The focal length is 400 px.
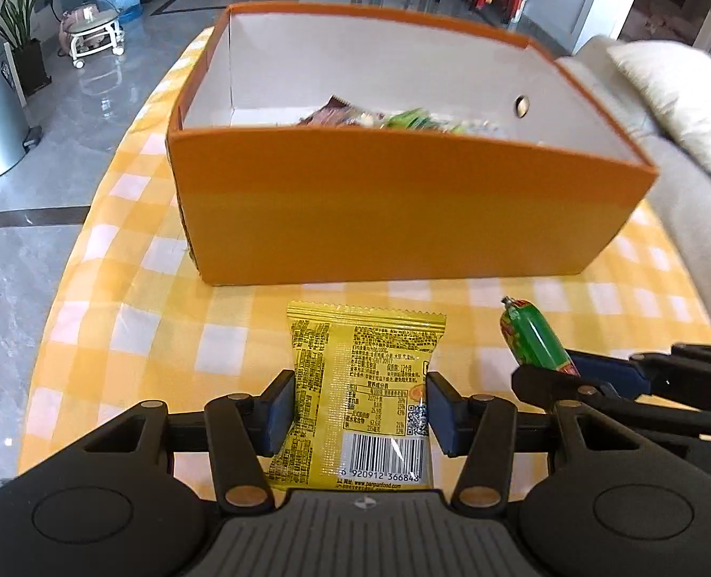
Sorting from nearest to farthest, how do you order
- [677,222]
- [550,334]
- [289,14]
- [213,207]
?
[550,334] < [213,207] < [289,14] < [677,222]

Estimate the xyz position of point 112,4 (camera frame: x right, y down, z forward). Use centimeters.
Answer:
(-126.2, -145.3, 135.5)

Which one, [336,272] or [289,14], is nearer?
[336,272]

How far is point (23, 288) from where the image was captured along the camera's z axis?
2.022ft

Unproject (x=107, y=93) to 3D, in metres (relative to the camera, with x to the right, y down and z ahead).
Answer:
(-0.856, -0.663, 1.047)

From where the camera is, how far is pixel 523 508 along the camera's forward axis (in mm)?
54

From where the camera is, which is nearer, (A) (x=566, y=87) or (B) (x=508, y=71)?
(A) (x=566, y=87)

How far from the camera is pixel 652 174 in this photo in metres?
0.20

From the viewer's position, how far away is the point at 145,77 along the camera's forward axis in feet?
3.68

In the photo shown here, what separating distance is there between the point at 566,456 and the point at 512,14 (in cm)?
287.2

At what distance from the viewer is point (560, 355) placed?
0.15m

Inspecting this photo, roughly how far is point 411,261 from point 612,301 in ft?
0.58

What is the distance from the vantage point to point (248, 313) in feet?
0.75

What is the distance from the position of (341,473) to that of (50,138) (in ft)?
4.34

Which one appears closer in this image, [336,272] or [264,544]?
[264,544]

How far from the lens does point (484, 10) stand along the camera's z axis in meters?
2.14

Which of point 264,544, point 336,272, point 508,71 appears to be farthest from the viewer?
point 508,71

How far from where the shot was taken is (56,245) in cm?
68.4

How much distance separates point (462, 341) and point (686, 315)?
25.1 centimetres

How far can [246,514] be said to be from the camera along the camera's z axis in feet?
0.18

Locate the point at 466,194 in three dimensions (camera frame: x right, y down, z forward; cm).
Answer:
(5.7, -4.9, 19.5)

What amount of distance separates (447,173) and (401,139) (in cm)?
3.3

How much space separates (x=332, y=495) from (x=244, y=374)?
0.509ft
